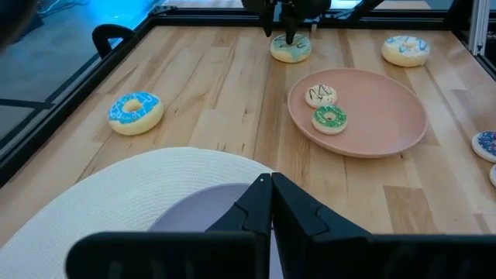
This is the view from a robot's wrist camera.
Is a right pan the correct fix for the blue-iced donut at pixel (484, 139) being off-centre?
yes
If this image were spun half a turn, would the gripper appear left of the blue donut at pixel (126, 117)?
yes
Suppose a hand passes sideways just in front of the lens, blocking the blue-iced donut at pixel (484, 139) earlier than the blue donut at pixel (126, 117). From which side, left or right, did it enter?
right
